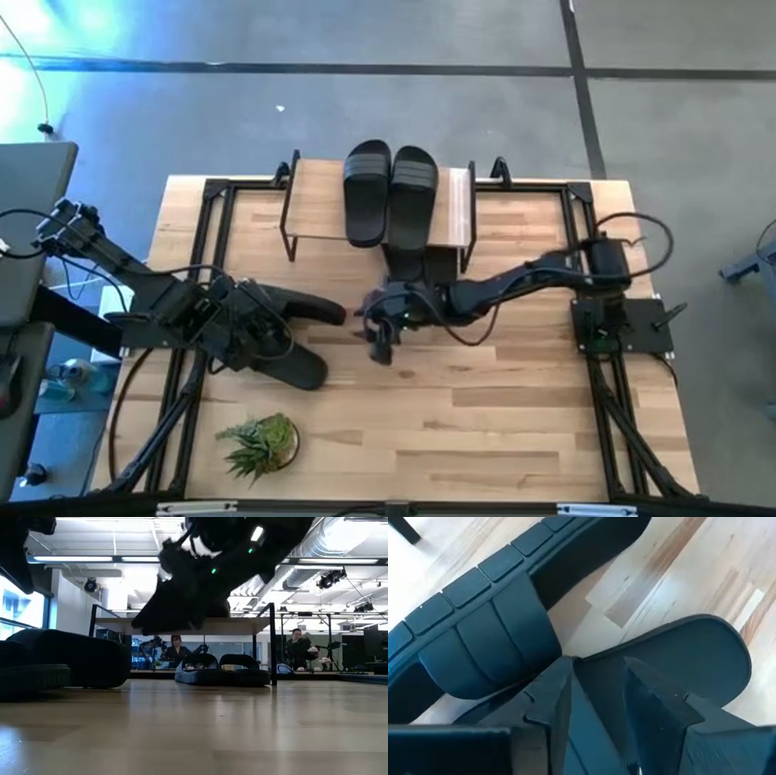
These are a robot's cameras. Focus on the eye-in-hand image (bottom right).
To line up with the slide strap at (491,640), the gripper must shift left.
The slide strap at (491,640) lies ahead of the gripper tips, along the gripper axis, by 0.04m.
